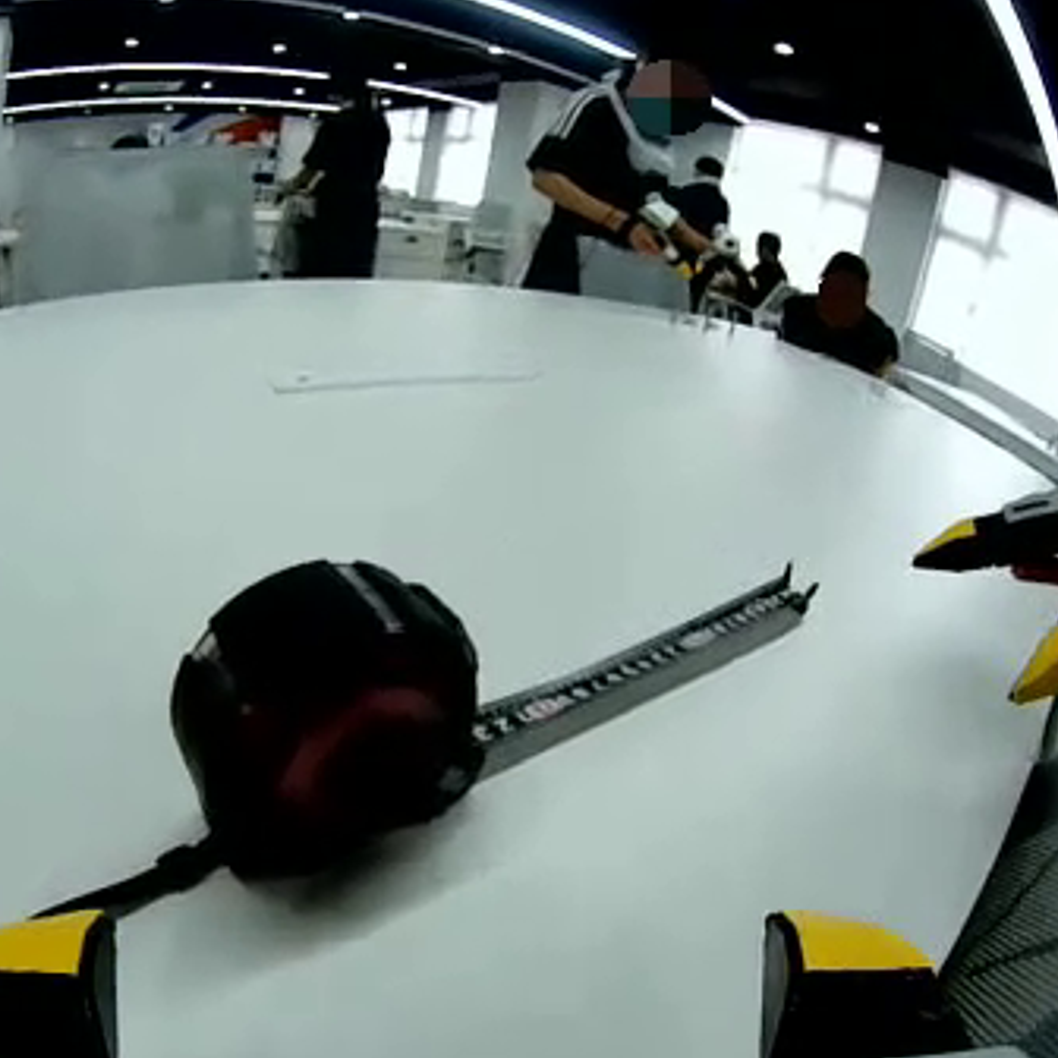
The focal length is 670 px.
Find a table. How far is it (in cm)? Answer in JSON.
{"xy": [562, 420], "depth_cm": 57.7}
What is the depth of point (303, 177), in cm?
226.5
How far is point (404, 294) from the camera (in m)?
1.02
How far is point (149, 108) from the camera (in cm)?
428.8
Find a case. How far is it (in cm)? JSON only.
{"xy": [329, 716], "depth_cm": 15.0}
